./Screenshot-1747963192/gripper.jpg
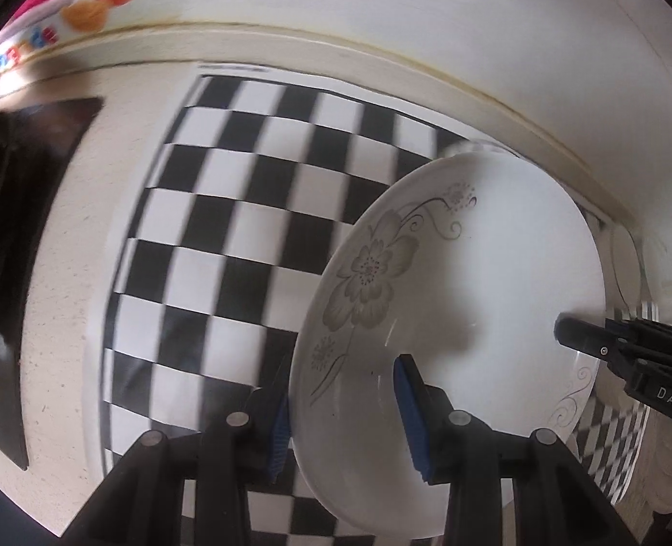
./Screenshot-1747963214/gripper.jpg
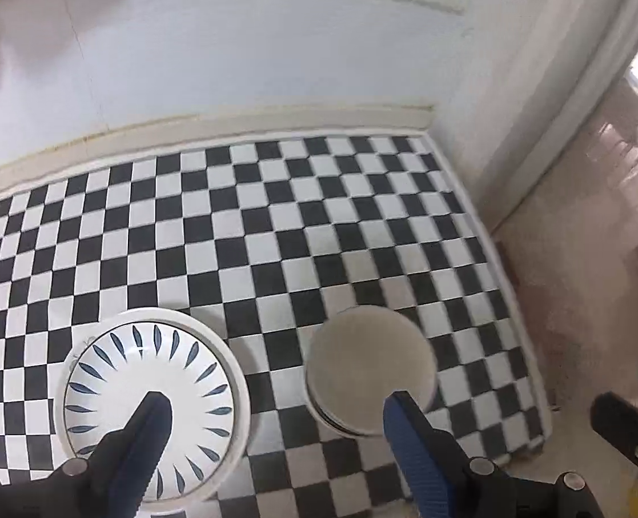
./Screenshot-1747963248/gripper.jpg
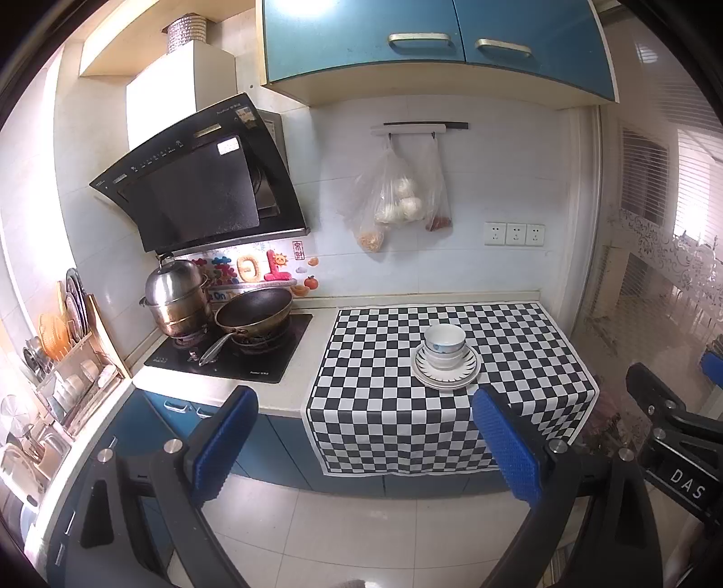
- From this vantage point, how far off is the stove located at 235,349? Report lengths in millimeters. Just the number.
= 1020
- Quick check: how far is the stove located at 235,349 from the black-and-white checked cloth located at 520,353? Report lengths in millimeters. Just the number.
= 1059
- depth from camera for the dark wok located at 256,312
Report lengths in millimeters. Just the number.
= 1060
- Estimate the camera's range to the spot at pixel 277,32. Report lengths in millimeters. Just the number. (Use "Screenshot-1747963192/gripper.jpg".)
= 251
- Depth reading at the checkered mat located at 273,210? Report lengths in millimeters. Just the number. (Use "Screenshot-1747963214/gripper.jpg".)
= 473
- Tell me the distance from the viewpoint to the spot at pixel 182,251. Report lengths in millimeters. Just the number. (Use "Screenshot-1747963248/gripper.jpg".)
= 1101
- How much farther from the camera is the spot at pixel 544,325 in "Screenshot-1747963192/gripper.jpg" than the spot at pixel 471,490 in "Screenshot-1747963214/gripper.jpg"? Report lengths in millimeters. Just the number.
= 99
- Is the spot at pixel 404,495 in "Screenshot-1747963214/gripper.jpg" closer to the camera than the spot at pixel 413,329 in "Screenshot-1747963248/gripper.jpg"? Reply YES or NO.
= YES
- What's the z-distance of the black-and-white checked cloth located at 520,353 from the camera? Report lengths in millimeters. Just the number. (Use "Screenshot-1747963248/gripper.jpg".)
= 820
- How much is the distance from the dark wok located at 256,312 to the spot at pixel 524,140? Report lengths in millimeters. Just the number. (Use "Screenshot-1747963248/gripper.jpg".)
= 1250
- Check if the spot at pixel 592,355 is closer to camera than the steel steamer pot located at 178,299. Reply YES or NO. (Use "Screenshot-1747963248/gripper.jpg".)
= YES
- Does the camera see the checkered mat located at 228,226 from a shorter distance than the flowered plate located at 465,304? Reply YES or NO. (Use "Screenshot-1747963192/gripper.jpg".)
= NO
